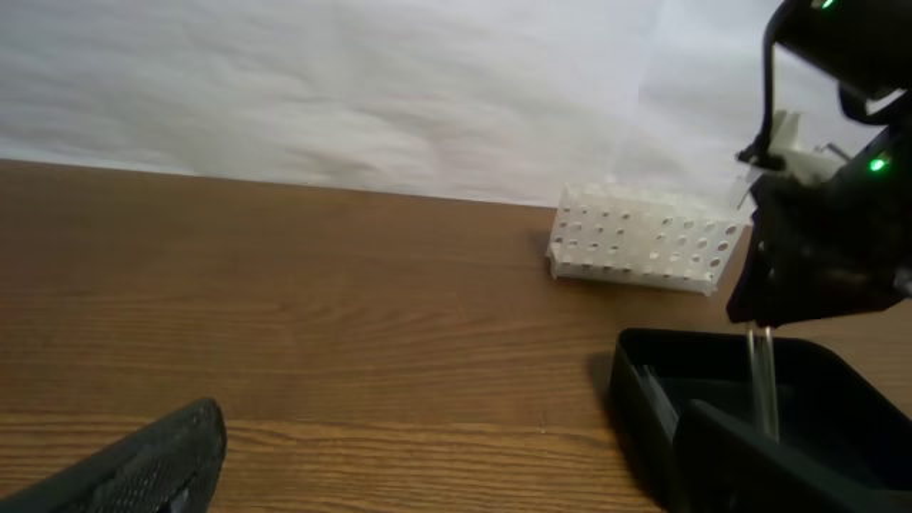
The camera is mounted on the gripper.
<question>My fingers vs the rack at pixel <649, 238>: how far apart, left to right?</question>
<answer>Right by 199 mm</answer>
<question>Along the gripper's pointing direction, would the rack at pixel <649, 238> lie beyond a 500 mm advance?</question>
<answer>No</answer>
